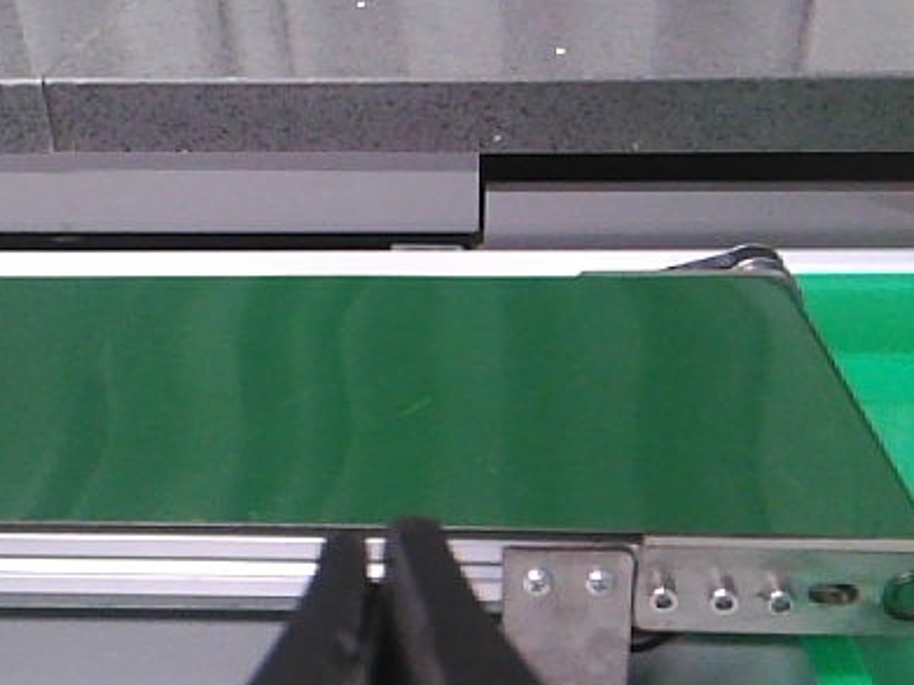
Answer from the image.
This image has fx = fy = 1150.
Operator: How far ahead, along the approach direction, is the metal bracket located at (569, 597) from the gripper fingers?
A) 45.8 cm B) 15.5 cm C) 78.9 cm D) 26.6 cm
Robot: B
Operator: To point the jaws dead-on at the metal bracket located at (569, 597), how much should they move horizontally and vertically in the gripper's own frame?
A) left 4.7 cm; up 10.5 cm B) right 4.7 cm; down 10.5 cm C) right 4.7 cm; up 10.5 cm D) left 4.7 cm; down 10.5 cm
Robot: B
